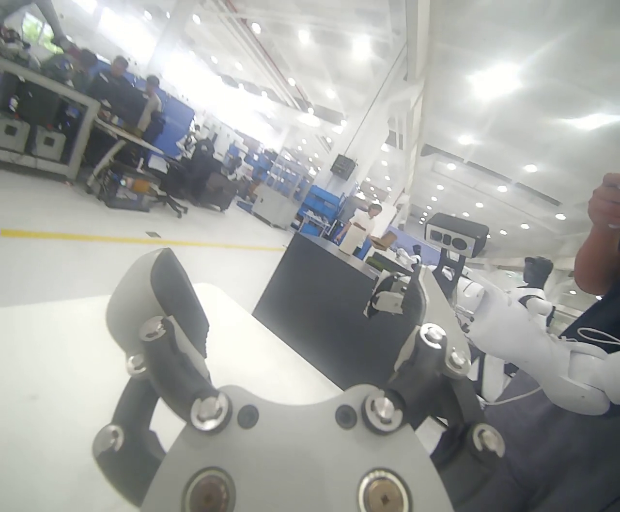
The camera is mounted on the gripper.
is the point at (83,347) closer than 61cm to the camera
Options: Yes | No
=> Yes
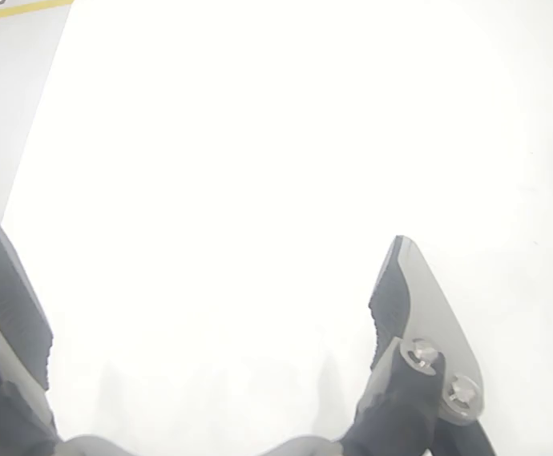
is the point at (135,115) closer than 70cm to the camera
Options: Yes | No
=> Yes
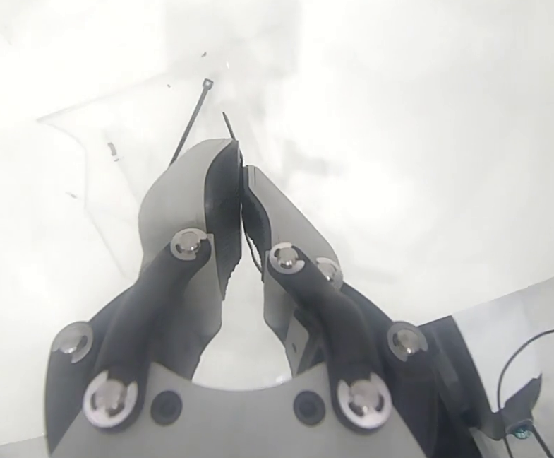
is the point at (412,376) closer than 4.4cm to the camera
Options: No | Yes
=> No
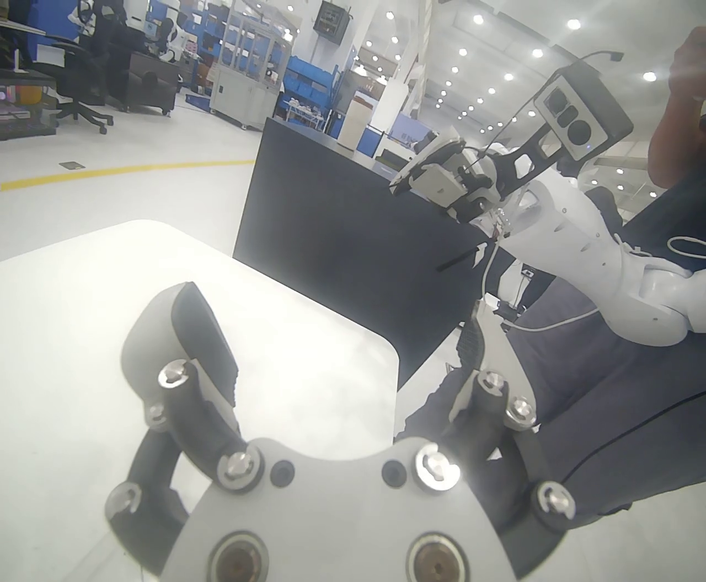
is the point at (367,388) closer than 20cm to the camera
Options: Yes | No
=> No
